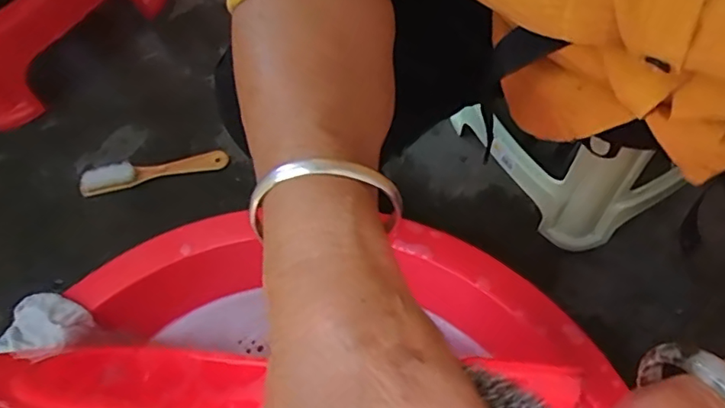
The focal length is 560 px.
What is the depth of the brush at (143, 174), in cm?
81.7
